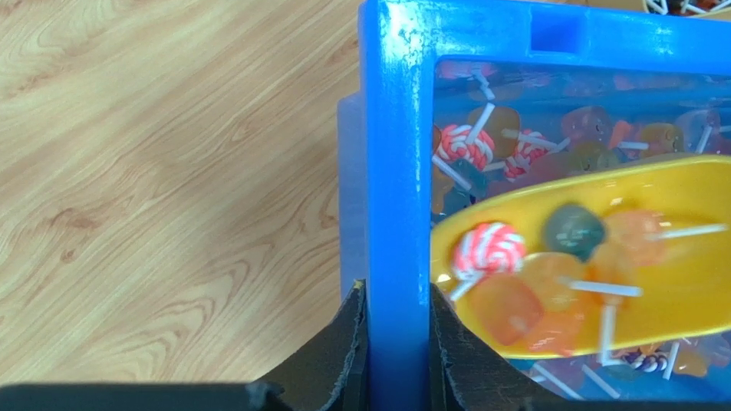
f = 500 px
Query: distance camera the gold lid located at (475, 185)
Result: I can't find the gold lid in this picture.
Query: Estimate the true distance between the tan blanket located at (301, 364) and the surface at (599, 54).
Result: I can't see the tan blanket here.
